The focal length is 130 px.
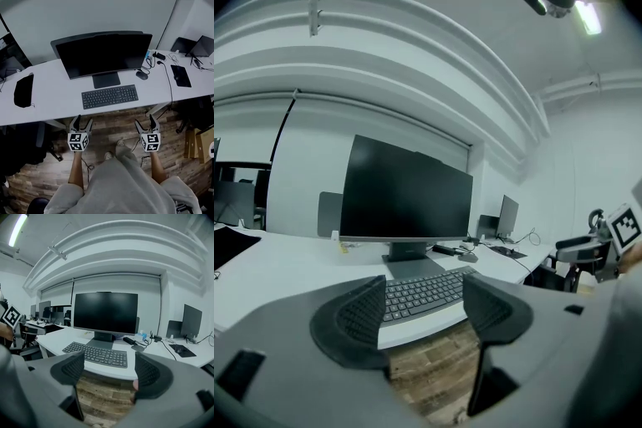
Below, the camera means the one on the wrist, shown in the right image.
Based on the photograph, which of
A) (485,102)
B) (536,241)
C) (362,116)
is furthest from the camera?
(536,241)

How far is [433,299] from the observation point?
0.960 feet

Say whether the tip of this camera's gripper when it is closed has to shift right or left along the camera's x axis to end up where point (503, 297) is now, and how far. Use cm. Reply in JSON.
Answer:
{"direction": "right", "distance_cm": 3.4}

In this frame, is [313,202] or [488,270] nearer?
[488,270]

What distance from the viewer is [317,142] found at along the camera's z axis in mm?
665

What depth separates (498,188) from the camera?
1.438m

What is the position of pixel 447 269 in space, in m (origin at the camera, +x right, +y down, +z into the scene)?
(0.080, 0.237, 0.509)

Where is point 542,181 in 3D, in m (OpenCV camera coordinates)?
(1.625, -0.468, 1.417)

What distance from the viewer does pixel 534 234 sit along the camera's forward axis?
4.816 feet

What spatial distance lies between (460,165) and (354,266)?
4.373 feet

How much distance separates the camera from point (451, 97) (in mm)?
883

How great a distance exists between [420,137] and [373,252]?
104.2 cm

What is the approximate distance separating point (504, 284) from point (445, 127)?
135.5 cm

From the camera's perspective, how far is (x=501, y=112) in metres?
1.178

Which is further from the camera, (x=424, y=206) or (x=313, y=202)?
(x=313, y=202)

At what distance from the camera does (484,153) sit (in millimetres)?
1203

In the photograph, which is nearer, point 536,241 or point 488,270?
point 488,270

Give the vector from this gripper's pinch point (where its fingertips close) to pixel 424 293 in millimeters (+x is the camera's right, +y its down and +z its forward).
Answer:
(-16, 161, 196)

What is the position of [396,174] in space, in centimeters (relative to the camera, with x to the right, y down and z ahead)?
(-10.3, -13.1, 39.9)

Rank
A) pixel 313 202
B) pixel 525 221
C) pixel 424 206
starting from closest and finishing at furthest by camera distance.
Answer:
pixel 424 206
pixel 313 202
pixel 525 221

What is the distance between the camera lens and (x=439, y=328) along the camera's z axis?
0.223 metres

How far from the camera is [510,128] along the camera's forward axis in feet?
4.253

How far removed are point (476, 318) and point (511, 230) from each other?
1744 mm

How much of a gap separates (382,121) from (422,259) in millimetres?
1089

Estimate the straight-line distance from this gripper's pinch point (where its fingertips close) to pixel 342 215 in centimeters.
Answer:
33.0

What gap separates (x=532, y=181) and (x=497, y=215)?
33.25 inches

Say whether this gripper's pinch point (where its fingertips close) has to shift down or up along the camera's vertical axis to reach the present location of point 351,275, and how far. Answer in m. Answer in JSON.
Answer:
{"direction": "down", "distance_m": 0.145}
